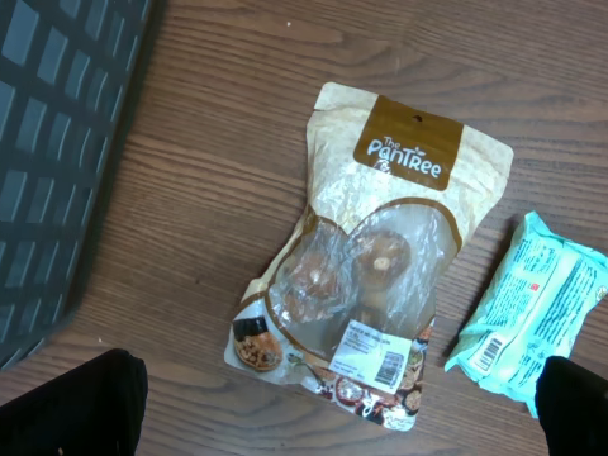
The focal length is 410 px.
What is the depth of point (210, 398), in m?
0.31
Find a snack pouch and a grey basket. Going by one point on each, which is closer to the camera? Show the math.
Snack pouch: pixel (407, 171), depth: about 28.4 cm
Grey basket: pixel (38, 63), depth: about 19.3 cm
Depths: 19.3 < 28.4
Closer to the camera: grey basket
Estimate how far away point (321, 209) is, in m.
0.28
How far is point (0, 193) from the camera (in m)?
0.19
